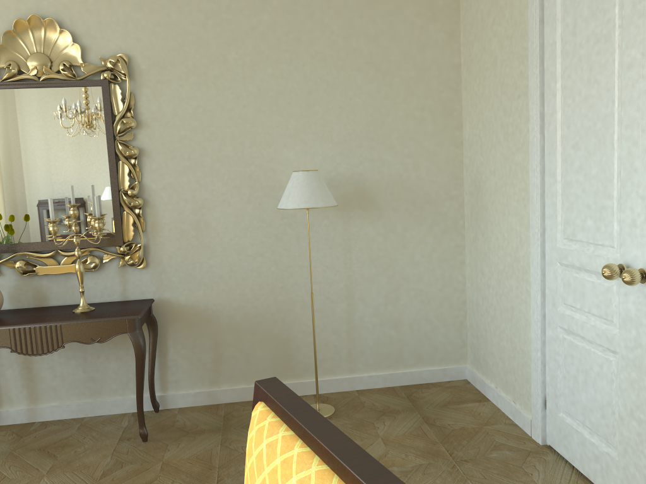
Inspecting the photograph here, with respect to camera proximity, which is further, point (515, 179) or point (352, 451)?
point (515, 179)

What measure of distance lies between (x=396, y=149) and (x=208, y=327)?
1.76 meters

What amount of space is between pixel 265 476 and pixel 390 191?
3.03m

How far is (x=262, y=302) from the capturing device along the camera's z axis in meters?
3.82

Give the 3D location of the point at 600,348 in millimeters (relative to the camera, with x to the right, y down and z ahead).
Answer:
(1244, 480, 2510)

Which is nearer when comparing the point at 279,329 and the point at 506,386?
the point at 506,386

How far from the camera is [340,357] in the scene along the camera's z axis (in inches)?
155

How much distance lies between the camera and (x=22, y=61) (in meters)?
3.44

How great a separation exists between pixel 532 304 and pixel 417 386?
4.13 feet

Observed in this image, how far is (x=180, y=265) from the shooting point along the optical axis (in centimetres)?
372

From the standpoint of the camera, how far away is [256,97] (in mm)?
3669

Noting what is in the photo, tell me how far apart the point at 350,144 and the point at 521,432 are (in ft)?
6.82

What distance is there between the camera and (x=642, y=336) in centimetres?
221

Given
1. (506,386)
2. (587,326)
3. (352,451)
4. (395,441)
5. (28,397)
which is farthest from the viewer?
(28,397)

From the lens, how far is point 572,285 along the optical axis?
2688mm

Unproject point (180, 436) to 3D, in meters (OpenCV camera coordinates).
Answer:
(-0.86, 1.17, 3.36)

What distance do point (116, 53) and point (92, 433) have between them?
93.7 inches

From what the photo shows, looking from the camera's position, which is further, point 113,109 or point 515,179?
point 113,109

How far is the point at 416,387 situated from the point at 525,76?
2181 mm

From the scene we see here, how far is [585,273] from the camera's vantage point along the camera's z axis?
8.47 feet

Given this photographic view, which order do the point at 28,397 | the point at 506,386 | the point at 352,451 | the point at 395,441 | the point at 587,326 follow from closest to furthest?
the point at 352,451, the point at 587,326, the point at 395,441, the point at 506,386, the point at 28,397

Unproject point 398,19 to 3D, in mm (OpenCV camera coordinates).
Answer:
(504, -1486, 3739)

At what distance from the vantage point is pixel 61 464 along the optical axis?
10.1ft
